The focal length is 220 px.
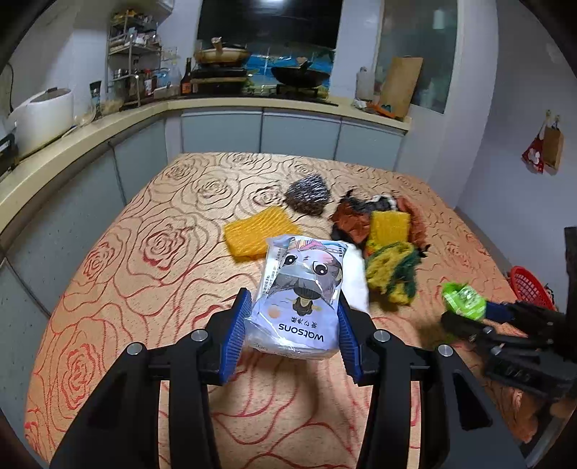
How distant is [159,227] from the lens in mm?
258

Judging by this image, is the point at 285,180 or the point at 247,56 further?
the point at 247,56

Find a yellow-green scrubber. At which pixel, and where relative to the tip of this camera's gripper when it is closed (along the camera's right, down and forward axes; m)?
[391,274], offset (0.092, -0.004, 0.050)

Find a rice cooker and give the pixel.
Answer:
(43, 115)

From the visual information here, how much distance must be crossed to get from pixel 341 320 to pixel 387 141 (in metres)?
1.152

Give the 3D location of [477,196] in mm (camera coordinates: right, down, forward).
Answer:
(1955, -451, 1649)

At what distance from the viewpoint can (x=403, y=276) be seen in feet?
0.599

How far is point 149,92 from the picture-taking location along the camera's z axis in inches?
32.69

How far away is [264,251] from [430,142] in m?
1.005

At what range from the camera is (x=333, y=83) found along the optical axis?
1219mm

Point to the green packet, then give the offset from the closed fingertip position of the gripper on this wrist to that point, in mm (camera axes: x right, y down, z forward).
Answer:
[463,301], offset (152, 19, 12)

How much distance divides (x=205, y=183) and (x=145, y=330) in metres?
0.272

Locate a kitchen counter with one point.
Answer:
(108, 123)

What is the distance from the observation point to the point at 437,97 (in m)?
0.688

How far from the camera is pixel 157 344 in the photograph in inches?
5.71

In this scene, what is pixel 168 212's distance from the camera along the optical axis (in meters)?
0.286

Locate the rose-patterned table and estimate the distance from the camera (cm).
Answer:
(152,274), 19.9 cm

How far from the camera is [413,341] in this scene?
0.171m

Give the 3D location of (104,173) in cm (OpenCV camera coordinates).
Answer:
(-47.3, -17.1, 40.7)

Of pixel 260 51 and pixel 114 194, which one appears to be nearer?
pixel 114 194

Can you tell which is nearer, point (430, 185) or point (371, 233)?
point (371, 233)

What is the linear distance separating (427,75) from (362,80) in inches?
22.29
